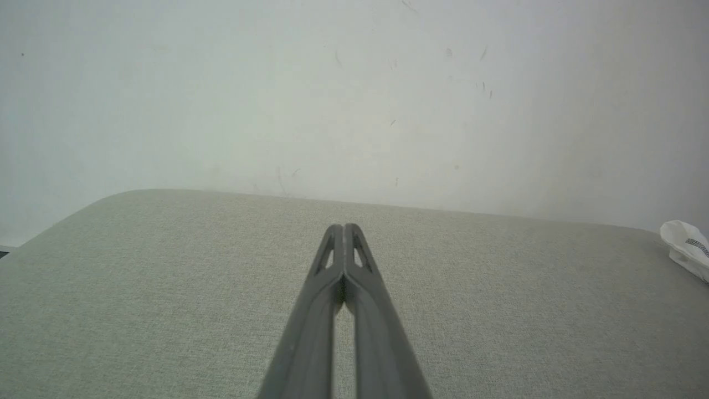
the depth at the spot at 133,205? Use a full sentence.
The spot at 133,205 is at a depth of 15.6 in.
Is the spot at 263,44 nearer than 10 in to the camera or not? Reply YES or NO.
NO
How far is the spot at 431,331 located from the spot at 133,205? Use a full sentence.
The distance from the spot at 431,331 to the spot at 133,205 is 17.3 in.
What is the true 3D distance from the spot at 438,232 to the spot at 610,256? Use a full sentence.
The vector from the spot at 438,232 to the spot at 610,256 has a length of 8.7 in.
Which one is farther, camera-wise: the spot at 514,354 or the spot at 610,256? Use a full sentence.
Of the spot at 514,354 and the spot at 610,256, the one with the larger depth is the spot at 610,256.
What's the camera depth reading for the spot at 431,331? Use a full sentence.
The camera depth at the spot at 431,331 is 9.1 in.
